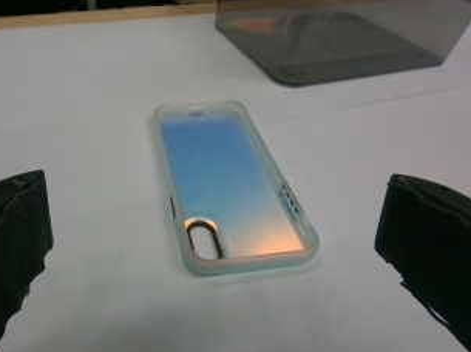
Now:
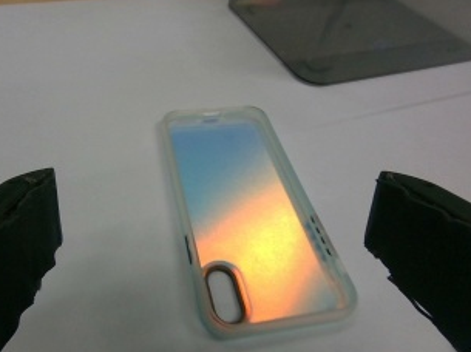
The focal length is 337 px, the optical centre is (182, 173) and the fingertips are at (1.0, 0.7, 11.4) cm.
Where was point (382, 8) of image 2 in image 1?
[354, 27]
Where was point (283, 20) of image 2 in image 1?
[261, 34]
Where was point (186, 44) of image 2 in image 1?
[176, 56]
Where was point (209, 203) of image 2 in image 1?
[192, 174]
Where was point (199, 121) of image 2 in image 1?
[187, 114]
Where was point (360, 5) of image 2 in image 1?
[336, 24]
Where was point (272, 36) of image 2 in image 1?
[253, 48]
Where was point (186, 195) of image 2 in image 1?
[173, 168]
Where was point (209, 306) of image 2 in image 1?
[190, 248]
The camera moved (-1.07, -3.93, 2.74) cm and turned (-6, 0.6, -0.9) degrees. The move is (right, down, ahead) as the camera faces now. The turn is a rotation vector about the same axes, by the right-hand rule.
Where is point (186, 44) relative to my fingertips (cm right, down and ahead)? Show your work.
Same point in image 1: (176, 56)
Lens distortion: small
With the camera's turn undone = (176, 56) rotated by (6, -0.6, 0.9) degrees = (174, 15)
Parallax in y = 15 − 44 = -29 px
Pixels from centre = 15 − 173 = -158 px
Depth = (focal length × move down − pixels from centre × move ahead) ÷ parallax = (337 × (-3.93) − (-158) × 2.74) ÷ (-29) = (-1324.41 − (-432.92)) ÷ (-29) = -891.49 ÷ (-29) = 30.7 cm
Right of the camera = (x − centre x) × depth ÷ focal length = (186 − 182) × 30.7 ÷ 337 = 0.4 cm
Down from the camera = (y − centre y) × depth ÷ focal length = (44 − 173) × 30.7 ÷ 337 = -11.8 cm
From the fingertips = (right, down, depth) − fingertips = (0.4, -11.8, 30.7) − (1.0, 0.7, 11.4) = (-0.6, -12.5, 19.3) cm
Between the fingers? no
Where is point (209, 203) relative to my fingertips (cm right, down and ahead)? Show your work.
Same point in image 1: (192, 174)
Lens distortion: small
With the camera's turn undone = (192, 174) rotated by (6, -0.6, 0.9) degrees = (189, 139)
Parallax in y = 139 − 203 = -64 px
Pixels from centre = 139 − 173 = -34 px
Depth = (focal length × move down − pixels from centre × move ahead) ÷ parallax = (337 × (-3.93) − (-34) × 2.74) ÷ (-64) = (-1324.41 − (-93.16)) ÷ (-64) = -1231.25 ÷ (-64) = 19.2 cm
Right of the camera = (x − centre x) × depth ÷ focal length = (209 − 182) × 19.2 ÷ 337 = 1.5 cm
Down from the camera = (y − centre y) × depth ÷ focal length = (203 − 173) × 19.2 ÷ 337 = 1.7 cm
From the fingertips = (right, down, depth) − fingertips = (1.5, 1.7, 19.2) − (1.0, 0.7, 11.4) = (0.5, 1.0, 7.8) cm
Between the fingers? no
